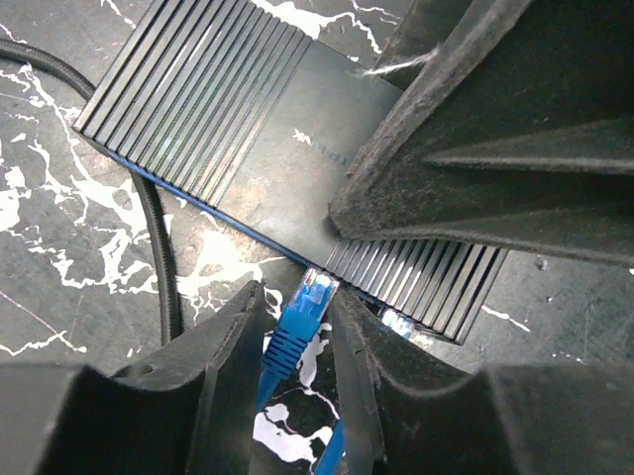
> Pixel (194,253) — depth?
16.1 cm
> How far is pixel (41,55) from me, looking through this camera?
15.6 cm
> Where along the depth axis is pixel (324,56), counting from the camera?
14.0 cm
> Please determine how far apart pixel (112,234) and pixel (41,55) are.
7.2 cm
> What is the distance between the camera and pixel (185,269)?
16.0 cm
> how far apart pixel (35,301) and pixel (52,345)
1.8 cm
